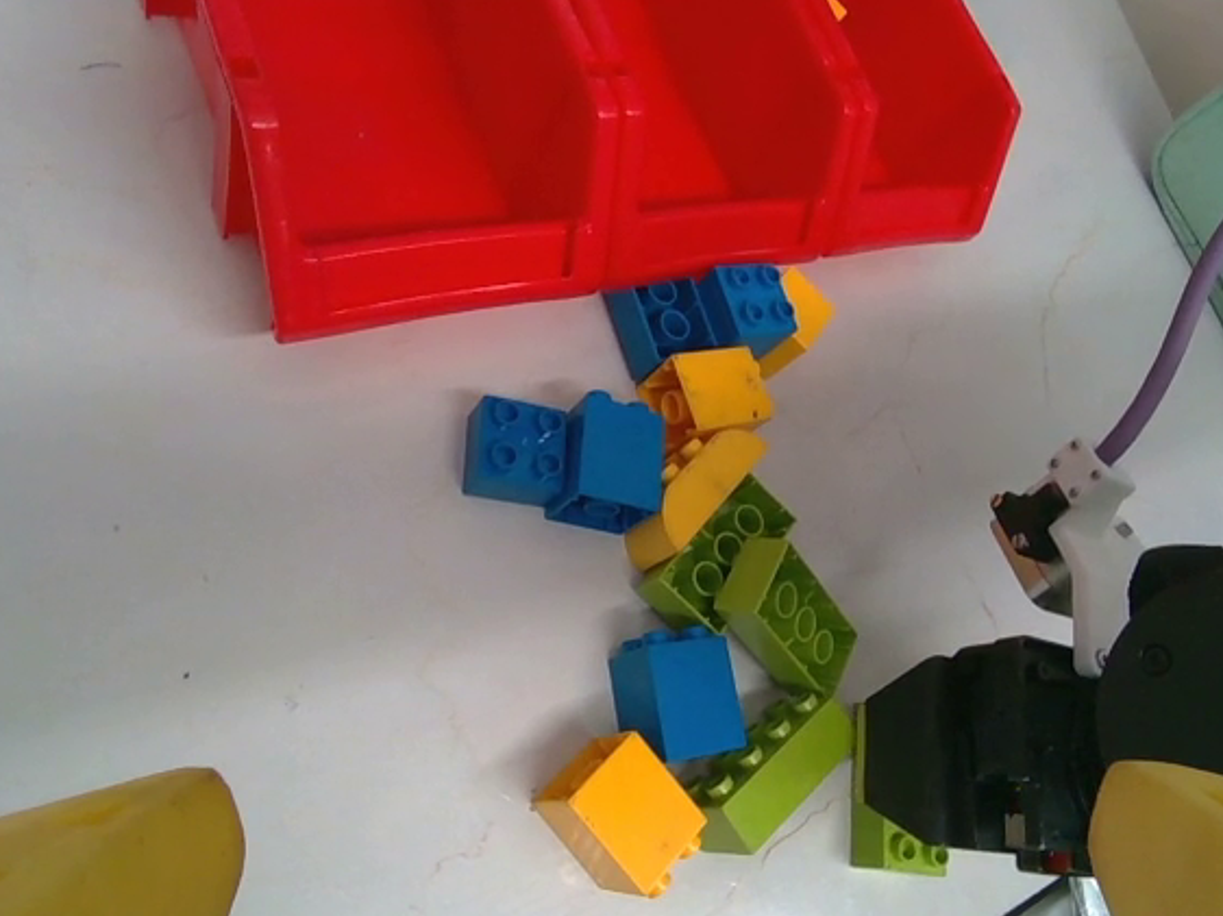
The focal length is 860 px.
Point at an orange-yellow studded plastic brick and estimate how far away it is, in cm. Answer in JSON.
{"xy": [616, 808], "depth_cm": 26.1}
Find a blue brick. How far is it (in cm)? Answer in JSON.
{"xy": [616, 440], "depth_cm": 30.2}
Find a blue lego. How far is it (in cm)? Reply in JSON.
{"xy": [671, 679], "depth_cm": 28.3}
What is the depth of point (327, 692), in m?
0.262
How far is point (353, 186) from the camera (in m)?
0.317
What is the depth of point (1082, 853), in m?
0.240
